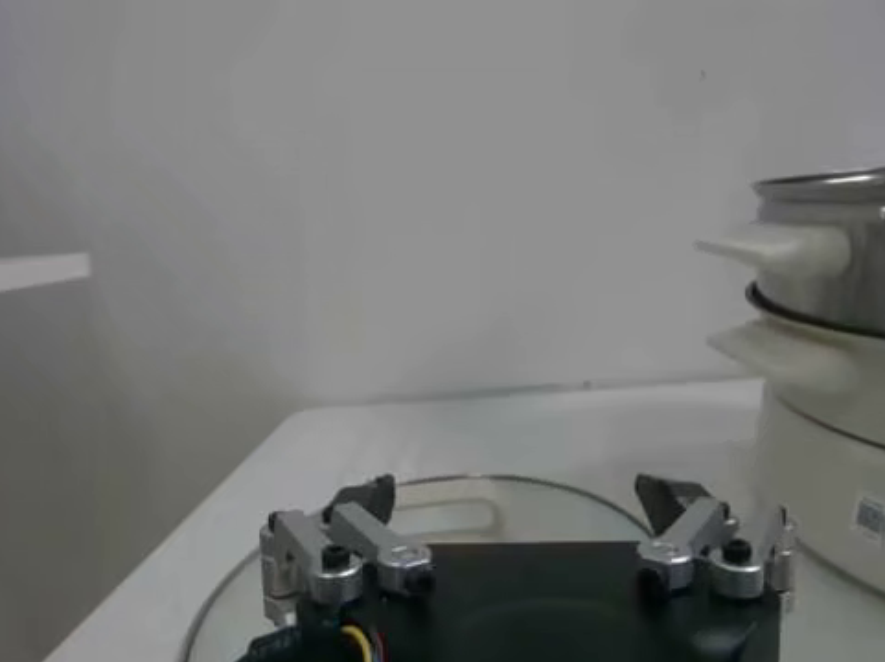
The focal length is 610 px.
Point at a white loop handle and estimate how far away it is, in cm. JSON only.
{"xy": [793, 361], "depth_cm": 31.6}
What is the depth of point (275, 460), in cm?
57.7
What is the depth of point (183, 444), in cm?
74.4
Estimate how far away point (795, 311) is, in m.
0.34
